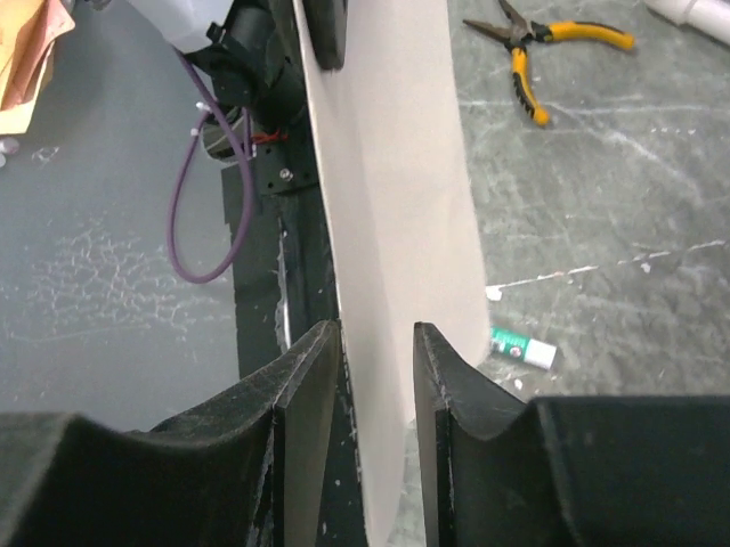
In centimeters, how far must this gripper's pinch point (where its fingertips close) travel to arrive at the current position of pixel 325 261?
33.8

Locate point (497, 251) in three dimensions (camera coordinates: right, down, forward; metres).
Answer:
(0.119, -0.020, 0.436)

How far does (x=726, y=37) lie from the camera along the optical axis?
40.4 cm

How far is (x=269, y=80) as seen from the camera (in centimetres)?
44.1

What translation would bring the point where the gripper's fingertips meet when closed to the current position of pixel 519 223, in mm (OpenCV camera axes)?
(135, -62, 286)

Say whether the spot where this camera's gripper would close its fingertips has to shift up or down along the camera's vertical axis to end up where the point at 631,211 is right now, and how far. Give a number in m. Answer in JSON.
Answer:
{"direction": "up", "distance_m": 0.071}

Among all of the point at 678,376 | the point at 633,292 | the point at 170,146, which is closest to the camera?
the point at 678,376

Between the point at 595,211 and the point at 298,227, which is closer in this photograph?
the point at 595,211

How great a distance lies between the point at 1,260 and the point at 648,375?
0.713 meters

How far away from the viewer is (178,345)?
51.1 centimetres

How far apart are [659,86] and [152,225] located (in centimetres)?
53.0

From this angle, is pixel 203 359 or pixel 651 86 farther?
pixel 203 359

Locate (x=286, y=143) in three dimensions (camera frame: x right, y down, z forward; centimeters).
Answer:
(-8.1, -13.6, 52.2)

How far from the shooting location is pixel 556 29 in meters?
0.455

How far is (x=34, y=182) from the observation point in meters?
0.636

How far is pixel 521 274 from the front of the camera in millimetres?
424

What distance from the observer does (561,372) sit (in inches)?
15.54

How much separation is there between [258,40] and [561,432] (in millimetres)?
440

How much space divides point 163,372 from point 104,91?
374 millimetres

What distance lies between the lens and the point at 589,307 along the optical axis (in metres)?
0.400

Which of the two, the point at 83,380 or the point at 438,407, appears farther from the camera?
the point at 83,380

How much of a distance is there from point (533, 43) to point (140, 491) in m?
0.527

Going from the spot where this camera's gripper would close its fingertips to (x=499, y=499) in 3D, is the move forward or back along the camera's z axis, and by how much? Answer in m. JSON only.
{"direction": "back", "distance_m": 0.106}

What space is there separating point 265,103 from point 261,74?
0.059 metres

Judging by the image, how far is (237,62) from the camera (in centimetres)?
40.7

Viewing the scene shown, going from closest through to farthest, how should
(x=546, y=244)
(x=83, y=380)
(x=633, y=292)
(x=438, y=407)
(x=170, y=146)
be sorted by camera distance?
(x=438, y=407)
(x=633, y=292)
(x=546, y=244)
(x=83, y=380)
(x=170, y=146)

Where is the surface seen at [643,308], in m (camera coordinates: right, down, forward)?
(0.226, 0.028, 0.387)
